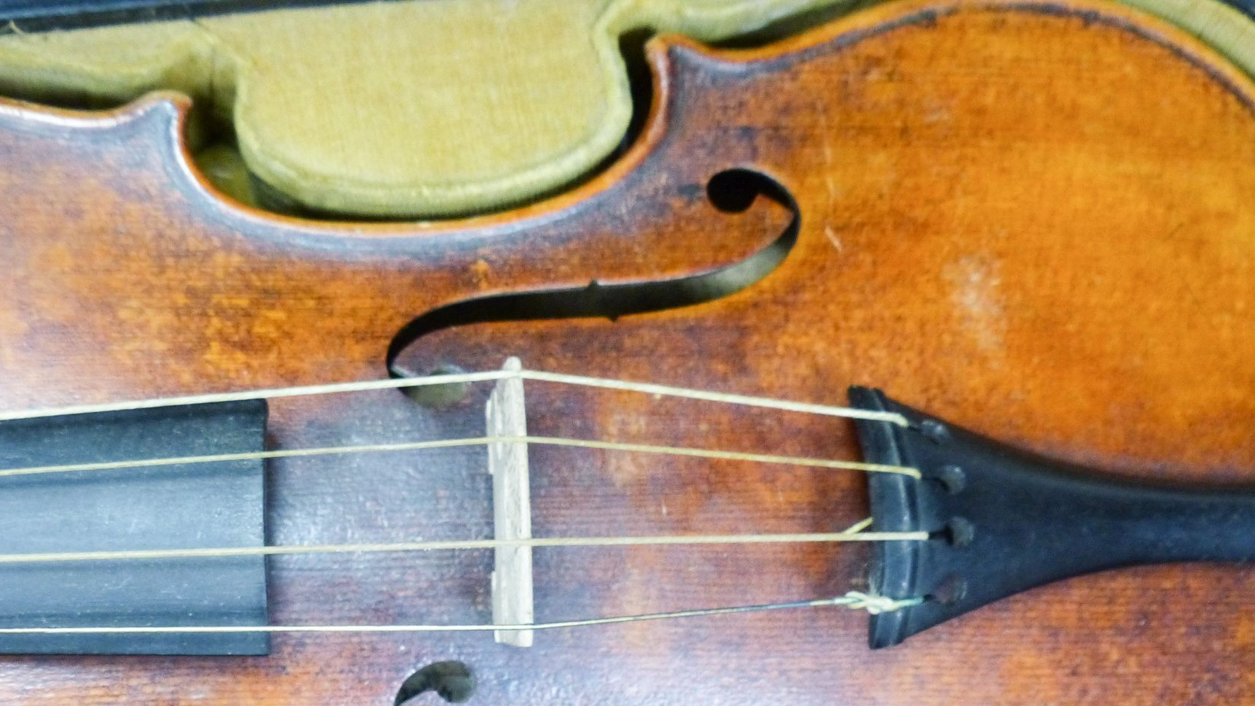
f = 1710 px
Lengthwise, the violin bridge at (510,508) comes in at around 4 cm.
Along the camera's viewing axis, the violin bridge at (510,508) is 26 cm out.
